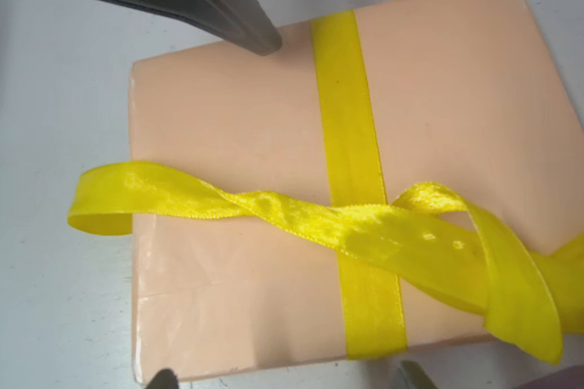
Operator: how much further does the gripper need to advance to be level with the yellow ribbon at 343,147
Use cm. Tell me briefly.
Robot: I'd say 7.9 centimeters.
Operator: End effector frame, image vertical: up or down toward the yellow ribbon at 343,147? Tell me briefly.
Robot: Direction: up.
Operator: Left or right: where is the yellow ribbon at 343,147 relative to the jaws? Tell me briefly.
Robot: Right!
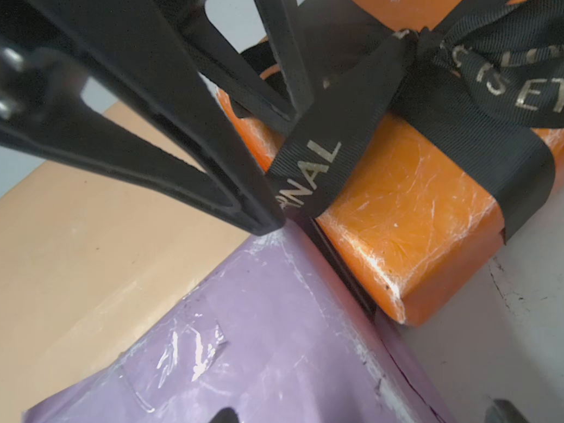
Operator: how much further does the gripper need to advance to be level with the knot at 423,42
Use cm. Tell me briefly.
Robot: I'd say 10.4 centimeters.
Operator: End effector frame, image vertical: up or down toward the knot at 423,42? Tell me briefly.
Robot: Direction: up.
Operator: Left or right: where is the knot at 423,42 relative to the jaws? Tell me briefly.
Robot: Right!
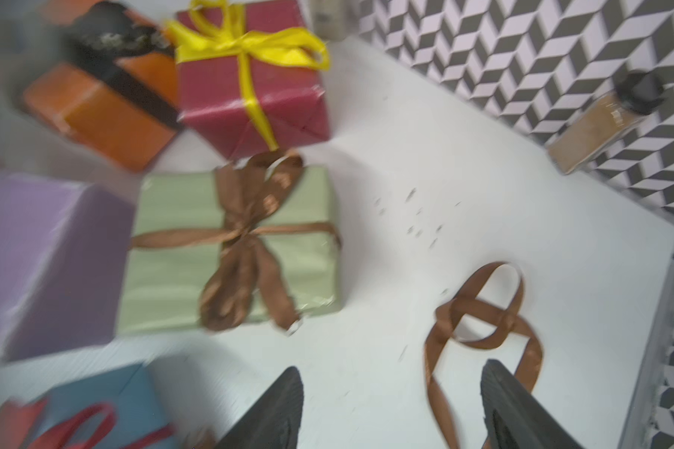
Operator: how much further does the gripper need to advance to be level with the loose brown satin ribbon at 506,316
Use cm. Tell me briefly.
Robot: I'd say 16.3 centimeters.
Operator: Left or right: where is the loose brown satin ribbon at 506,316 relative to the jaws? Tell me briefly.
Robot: Right!
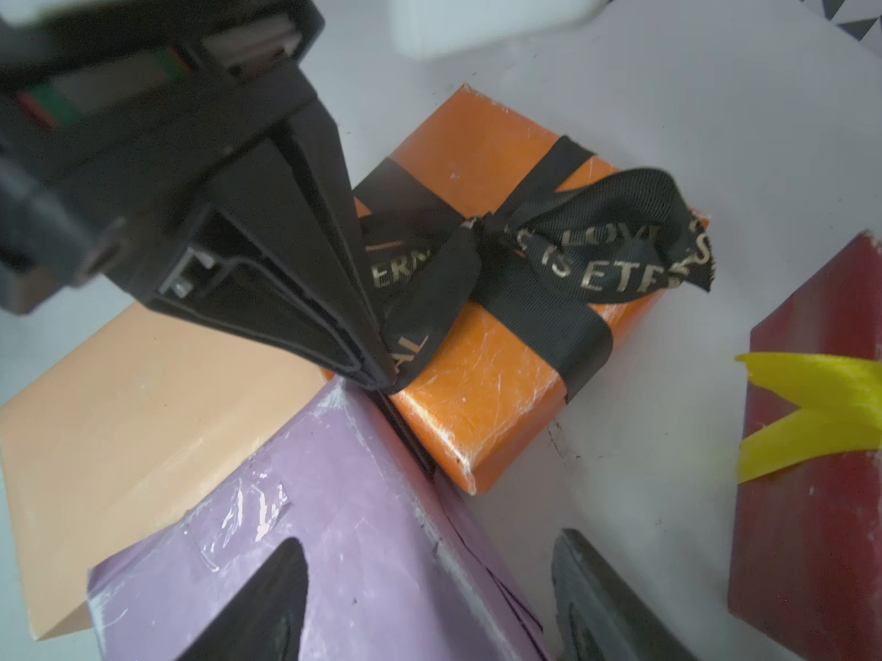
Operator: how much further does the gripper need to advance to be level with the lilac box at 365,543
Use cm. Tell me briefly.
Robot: I'd say 2.7 centimeters.
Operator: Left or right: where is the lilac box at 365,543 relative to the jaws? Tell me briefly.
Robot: Left!
